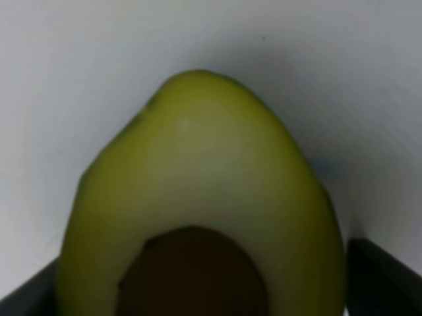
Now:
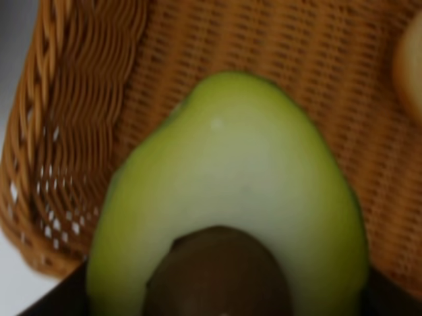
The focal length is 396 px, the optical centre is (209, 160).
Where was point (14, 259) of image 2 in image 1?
out of view
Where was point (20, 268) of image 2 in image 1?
out of view
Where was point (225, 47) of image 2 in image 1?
out of view
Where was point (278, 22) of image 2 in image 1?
out of view
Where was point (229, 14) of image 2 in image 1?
out of view
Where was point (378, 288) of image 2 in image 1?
on the gripper
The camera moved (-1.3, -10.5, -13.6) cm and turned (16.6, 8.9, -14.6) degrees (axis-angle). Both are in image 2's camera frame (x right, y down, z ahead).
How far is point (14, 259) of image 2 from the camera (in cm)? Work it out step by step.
In image 1: out of view, so can't triangulate
Depth by eye ≈ 25.0 cm
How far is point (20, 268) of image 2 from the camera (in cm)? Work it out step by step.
In image 1: out of view, so can't triangulate
Depth by eye ≈ 25.0 cm
